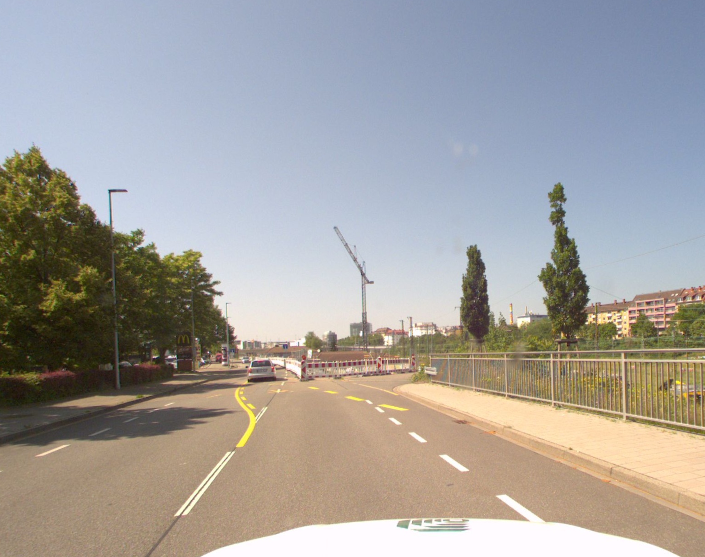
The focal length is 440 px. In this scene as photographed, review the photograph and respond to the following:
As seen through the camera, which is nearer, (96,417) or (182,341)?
(96,417)

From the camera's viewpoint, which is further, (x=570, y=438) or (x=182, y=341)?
(x=182, y=341)

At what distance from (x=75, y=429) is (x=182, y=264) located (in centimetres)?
4493

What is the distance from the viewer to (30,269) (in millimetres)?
22777

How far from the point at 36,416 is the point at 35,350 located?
9756 mm

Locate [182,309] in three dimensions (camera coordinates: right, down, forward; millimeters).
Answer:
(-18050, 3725, 52734)

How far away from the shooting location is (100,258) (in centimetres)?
2522

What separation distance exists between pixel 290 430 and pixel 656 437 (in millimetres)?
6724

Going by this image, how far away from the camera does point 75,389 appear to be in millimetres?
20663

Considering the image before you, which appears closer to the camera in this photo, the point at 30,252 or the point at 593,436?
the point at 593,436

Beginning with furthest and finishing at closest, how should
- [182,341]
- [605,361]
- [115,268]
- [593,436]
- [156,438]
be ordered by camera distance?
[182,341]
[115,268]
[156,438]
[605,361]
[593,436]

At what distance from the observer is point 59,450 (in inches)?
348

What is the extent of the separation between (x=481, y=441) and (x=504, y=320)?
85.1 feet

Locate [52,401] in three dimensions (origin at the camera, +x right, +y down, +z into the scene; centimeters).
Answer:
(-1108, 473, 1846)

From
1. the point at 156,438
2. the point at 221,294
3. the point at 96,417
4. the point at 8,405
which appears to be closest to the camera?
the point at 156,438

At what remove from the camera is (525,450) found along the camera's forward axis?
20.0 feet

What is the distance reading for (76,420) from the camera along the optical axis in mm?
13201

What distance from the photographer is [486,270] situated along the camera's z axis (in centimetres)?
1975

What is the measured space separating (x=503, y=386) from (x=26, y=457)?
35.6 feet

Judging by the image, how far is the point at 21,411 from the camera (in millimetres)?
15162

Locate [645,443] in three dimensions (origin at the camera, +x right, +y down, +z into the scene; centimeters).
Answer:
(408, 223, 536)

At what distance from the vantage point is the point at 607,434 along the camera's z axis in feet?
20.0

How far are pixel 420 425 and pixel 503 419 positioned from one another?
5.74ft
